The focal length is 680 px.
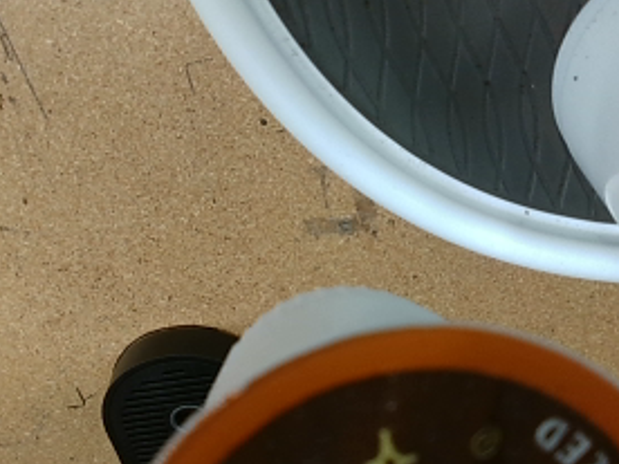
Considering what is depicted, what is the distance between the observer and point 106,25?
359 mm

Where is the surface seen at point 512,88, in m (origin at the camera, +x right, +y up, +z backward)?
(0.056, 0.040, -0.189)

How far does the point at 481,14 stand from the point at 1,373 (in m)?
0.432

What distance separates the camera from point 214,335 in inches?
17.96

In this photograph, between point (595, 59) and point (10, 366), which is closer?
point (595, 59)

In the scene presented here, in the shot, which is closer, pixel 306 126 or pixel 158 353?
pixel 306 126

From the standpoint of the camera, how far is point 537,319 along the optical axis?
17.76 inches

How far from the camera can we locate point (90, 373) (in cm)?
48.6

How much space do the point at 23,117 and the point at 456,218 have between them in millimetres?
281

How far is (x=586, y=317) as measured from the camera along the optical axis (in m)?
0.450

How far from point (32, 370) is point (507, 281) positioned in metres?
0.330

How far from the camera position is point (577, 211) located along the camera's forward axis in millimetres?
204

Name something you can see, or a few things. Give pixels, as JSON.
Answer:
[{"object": "pod", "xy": [402, 422]}]

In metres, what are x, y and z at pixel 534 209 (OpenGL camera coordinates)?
(0.068, 0.007, -0.205)

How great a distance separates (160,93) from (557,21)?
0.807 ft

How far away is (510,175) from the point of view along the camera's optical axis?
202mm

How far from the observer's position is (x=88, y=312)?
1.500 ft

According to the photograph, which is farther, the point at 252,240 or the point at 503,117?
the point at 252,240
